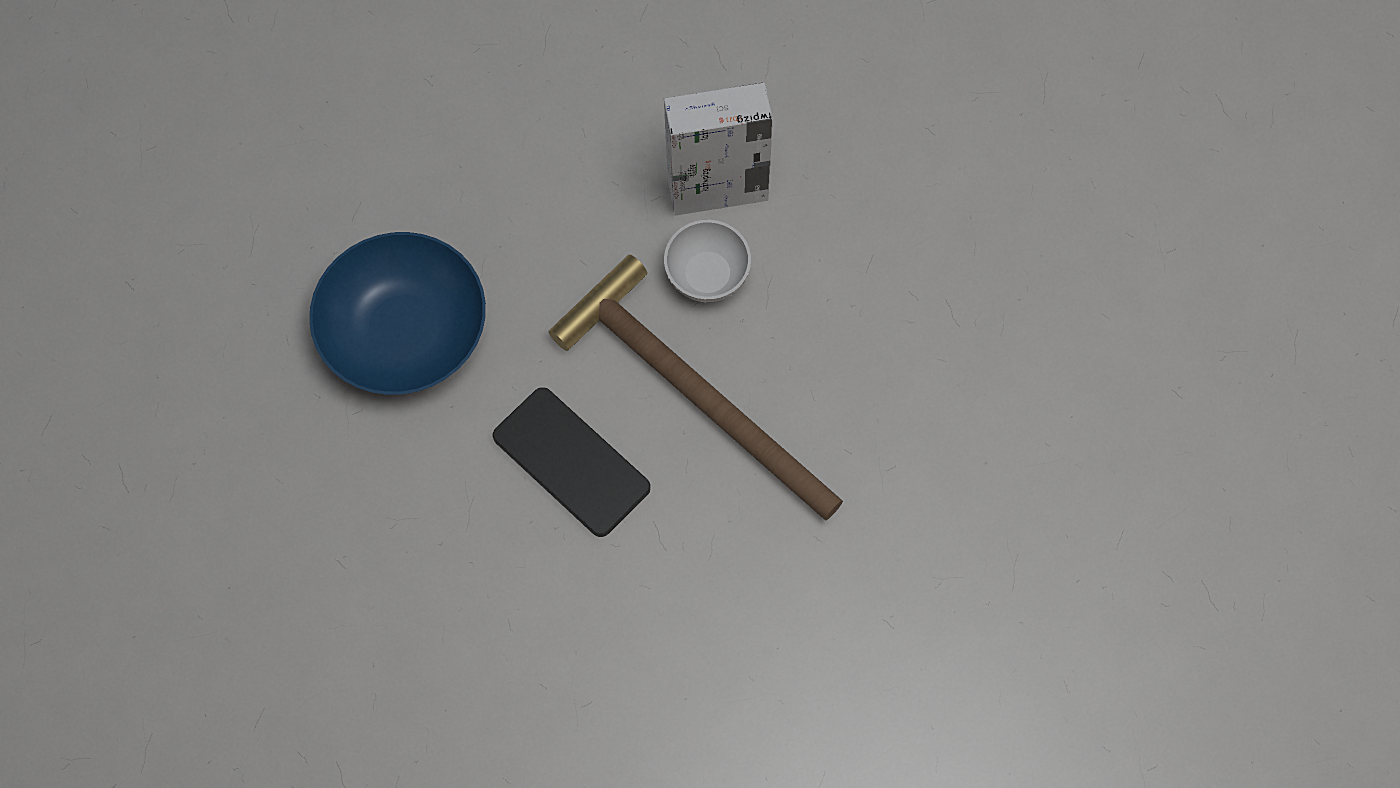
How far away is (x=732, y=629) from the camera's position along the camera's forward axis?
1.868m

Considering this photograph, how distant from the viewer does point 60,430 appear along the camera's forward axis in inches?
76.43

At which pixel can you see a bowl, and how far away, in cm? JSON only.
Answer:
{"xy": [707, 260], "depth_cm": 199.4}

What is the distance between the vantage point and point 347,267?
196.6 cm

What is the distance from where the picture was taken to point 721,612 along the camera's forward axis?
6.148 ft

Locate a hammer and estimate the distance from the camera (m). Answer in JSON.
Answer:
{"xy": [686, 380], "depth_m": 1.927}

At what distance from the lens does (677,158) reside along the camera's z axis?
1.901 m

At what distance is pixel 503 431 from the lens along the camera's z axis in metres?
1.929

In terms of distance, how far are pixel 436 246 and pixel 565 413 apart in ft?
0.680

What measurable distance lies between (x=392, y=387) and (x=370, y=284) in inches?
4.57

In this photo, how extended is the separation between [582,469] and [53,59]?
2.327ft

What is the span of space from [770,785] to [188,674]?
54.0 centimetres

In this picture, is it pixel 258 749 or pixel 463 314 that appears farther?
pixel 463 314

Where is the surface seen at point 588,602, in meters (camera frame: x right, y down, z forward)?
(-0.103, 0.192, 1.878)

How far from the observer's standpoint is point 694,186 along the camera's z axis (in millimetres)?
1962

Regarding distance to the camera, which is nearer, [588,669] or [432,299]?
[588,669]

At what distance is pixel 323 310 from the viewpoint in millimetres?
1952

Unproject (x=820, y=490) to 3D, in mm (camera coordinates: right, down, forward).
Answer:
(112, 90, 1888)
